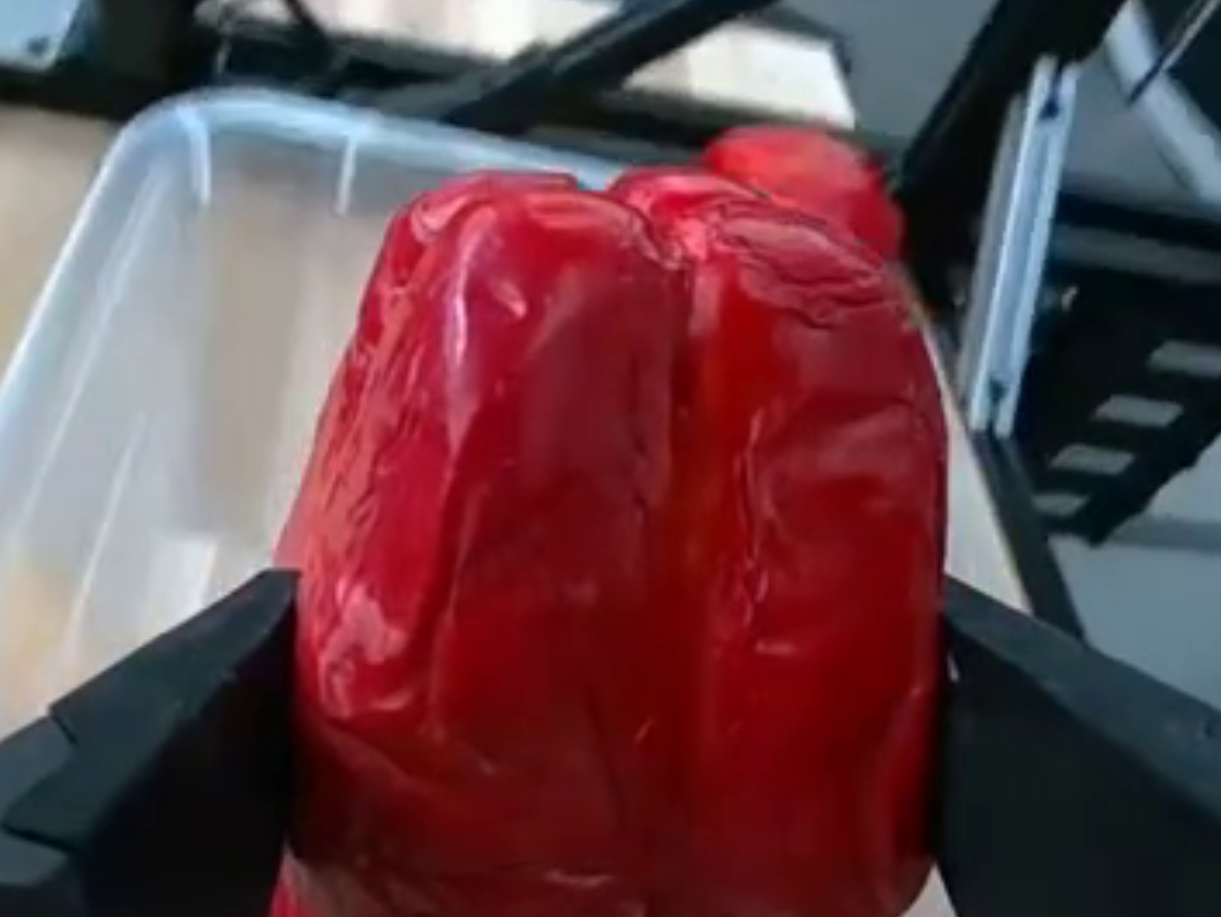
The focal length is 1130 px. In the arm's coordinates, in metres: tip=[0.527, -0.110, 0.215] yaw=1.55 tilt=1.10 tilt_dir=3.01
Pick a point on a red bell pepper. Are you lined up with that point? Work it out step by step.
Red bell pepper: at (617, 583)
Spot straight below the gripper: (605, 630)
Gap right in the picture ≈ -0.005 m
Gap up in the picture ≈ -0.009 m (measured parallel to the ground, though from here the point appears above the landing spot)
Picture right, in the arm's axes = (cos(yaw), sin(yaw)) = (cos(1.55), sin(1.55)) = (0.021, 1.000)
Picture up, in the arm's axes = (-sin(yaw), cos(yaw)) = (-1.000, 0.021)
Move = gap right × picture right + gap up × picture up = -0.005 × (0.021, 1.000) + (-0.009) × (-1.000, 0.021) = (0.009, -0.005) m
Goal = tip + move = (0.527, -0.110) + (0.009, -0.005) = (0.536, -0.115) m
Distance to move = √(0.009² + (-0.005)²) = 0.010 m
Lined up (within 0.02 m)? 0.010 < 0.02, so yes
